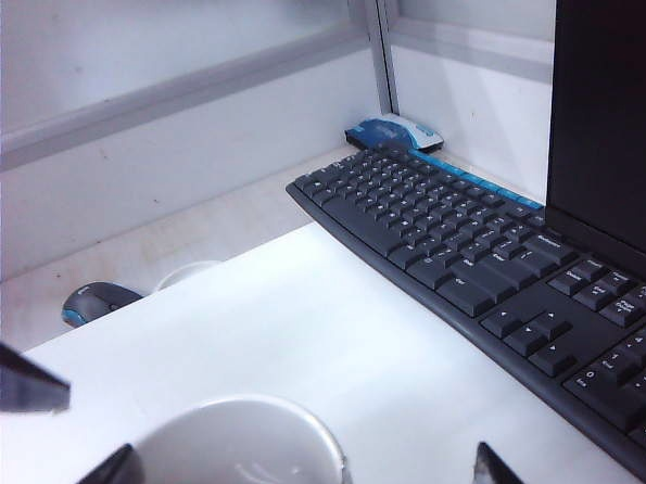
the cup left-right relation to gripper:
left
fingertip plane to the cup (cm):
5
in-hand camera vertical offset from the gripper's centerline to the cup (cm):
8 down
